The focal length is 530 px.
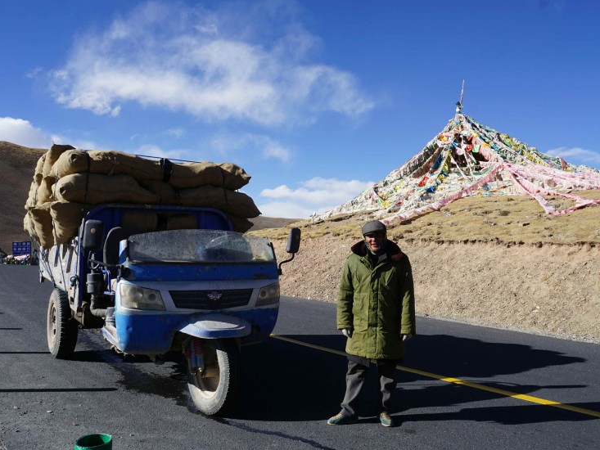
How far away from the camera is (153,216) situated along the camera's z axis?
24.1ft

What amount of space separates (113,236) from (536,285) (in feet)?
39.9

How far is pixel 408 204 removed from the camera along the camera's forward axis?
29.9 m

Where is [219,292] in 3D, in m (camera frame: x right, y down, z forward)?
(-0.85, 0.72, 5.64)

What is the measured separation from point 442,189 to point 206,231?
26.6 metres

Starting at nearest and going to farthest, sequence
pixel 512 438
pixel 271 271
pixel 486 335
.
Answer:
pixel 512 438, pixel 271 271, pixel 486 335

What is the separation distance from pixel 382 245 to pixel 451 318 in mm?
9015

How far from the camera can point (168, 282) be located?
5456 mm

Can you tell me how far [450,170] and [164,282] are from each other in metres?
31.9

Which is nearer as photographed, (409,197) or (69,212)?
(69,212)

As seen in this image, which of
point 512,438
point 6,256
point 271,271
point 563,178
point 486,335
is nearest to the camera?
point 512,438

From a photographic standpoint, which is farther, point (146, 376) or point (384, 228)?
point (146, 376)

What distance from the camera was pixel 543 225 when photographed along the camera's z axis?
18616 millimetres

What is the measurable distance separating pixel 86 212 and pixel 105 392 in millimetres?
2320

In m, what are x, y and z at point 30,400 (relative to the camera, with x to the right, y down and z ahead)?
(-2.88, 1.87, 5.76)

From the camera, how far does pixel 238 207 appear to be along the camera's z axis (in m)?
7.93

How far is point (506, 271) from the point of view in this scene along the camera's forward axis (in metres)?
15.9

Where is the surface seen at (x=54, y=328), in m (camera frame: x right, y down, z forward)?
(-3.60, 1.51, 7.86)

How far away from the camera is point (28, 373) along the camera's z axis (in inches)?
272

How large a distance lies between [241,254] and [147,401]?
6.22 ft

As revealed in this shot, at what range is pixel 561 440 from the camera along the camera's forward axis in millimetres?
4684

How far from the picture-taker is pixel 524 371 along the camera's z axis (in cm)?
727
